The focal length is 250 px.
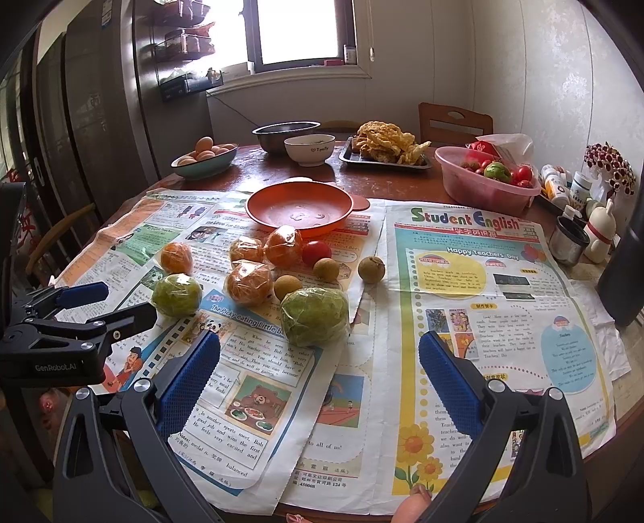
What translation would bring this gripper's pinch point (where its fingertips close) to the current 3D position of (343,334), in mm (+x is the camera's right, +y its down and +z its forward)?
(19, 19, 66)

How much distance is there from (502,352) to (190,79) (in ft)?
3.991

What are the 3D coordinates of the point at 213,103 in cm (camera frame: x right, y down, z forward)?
(-60.5, -92.9, 109.1)

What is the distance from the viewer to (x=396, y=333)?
19.3 cm

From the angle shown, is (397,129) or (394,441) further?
(397,129)

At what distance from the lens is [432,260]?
0.259 metres

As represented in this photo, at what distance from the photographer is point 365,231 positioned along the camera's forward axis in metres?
0.307

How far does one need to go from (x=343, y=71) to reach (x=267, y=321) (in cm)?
133.7

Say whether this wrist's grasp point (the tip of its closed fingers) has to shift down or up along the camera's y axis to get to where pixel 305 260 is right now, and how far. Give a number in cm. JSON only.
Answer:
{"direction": "up", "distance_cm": 4.2}

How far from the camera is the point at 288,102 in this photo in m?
1.126

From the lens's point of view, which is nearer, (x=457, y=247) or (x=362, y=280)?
(x=362, y=280)

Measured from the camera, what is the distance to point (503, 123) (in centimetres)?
78.8

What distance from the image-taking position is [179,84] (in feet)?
2.228

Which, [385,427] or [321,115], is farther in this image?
[321,115]

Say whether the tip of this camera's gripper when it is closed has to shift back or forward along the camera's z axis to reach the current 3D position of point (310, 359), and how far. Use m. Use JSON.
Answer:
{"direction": "forward", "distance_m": 0.050}

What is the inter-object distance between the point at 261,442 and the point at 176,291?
0.144 meters

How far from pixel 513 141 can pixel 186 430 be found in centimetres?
65.4

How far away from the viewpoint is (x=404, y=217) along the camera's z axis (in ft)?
1.082

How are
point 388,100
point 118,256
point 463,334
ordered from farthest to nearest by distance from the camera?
1. point 388,100
2. point 118,256
3. point 463,334

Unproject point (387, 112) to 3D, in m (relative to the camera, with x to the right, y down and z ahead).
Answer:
(0.375, -0.840, 1.124)

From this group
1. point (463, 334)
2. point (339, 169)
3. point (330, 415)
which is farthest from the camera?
point (339, 169)

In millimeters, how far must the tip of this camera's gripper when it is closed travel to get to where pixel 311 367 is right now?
61

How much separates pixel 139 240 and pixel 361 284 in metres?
0.365

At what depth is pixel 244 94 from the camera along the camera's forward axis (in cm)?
108.3

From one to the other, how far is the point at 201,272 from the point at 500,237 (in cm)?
40.1

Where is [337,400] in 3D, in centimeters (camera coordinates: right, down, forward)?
(1.3, 9.4, 15.5)

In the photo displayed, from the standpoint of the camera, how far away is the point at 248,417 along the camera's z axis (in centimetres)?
14.4
